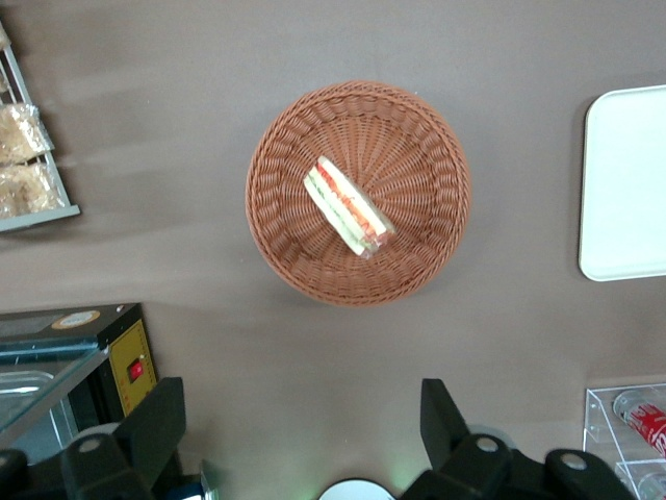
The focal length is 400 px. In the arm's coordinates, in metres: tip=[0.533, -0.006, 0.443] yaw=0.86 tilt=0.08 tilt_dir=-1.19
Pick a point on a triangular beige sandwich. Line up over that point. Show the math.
Triangular beige sandwich: pixel (347, 205)
Going straight down, the gripper lands at: (336, 221)
Offset right in the picture ≈ 0.015 m
Offset up in the picture ≈ 0.034 m
Picture right, in the arm's axes = (cos(yaw), sin(yaw)) = (cos(0.86), sin(0.86)) = (0.652, 0.758)
Picture up, in the arm's axes = (-sin(yaw), cos(yaw)) = (-0.758, 0.652)
Move = offset right × picture right + offset up × picture up = 0.015 × (0.652, 0.758) + 0.034 × (-0.758, 0.652) = (-0.016, 0.034) m
Goal = tip + move = (0.533, -0.006) + (-0.016, 0.034) = (0.517, 0.028) m
Distance to move = √((-0.016)² + 0.034²) = 0.038 m
Lined up before moving (within 0.02 m)? 0.038 ≥ 0.02, so no
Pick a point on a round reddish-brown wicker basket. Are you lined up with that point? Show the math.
Round reddish-brown wicker basket: pixel (275, 245)
Going straight down, the gripper lands at: (336, 221)
Offset right in the picture ≈ -0.084 m
Offset up in the picture ≈ -0.026 m
Picture right, in the arm's axes = (cos(yaw), sin(yaw)) = (cos(0.86), sin(0.86)) = (0.652, 0.758)
Picture up, in the arm's axes = (-sin(yaw), cos(yaw)) = (-0.758, 0.652)
Move = offset right × picture right + offset up × picture up = -0.084 × (0.652, 0.758) + (-0.026) × (-0.758, 0.652) = (-0.035, -0.081) m
Goal = tip + move = (0.533, -0.006) + (-0.035, -0.081) = (0.498, -0.087) m
Distance to move = √((-0.035)² + (-0.081)²) = 0.088 m
Lined up (within 0.02 m)? 0.088 ≥ 0.02, so no
